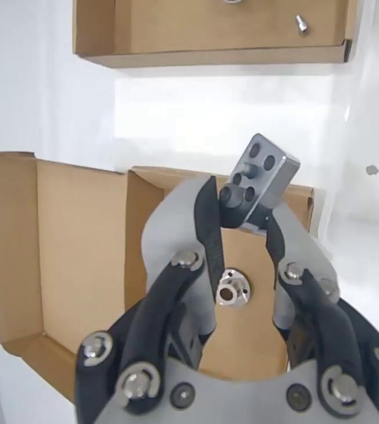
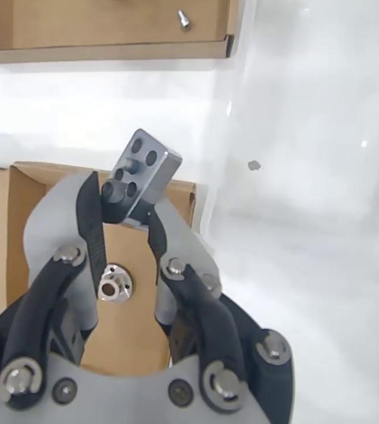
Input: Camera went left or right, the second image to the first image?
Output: left
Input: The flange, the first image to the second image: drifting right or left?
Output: left
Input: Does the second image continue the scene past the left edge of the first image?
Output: no
